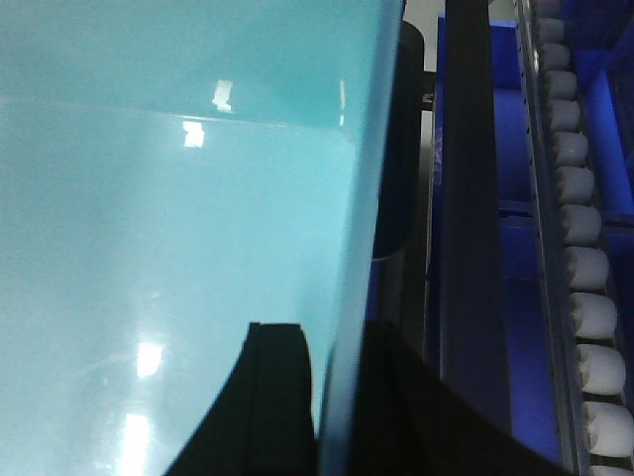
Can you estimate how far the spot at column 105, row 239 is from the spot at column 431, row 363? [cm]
That's roughly 19.7 centimetres.
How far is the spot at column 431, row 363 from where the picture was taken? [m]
Roughly 0.296 metres from the viewpoint.
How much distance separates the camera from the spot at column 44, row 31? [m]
Around 0.222 metres.
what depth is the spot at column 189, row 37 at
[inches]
Around 8.6 inches.
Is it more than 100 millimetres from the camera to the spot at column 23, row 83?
yes
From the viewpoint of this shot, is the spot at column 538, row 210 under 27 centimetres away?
no
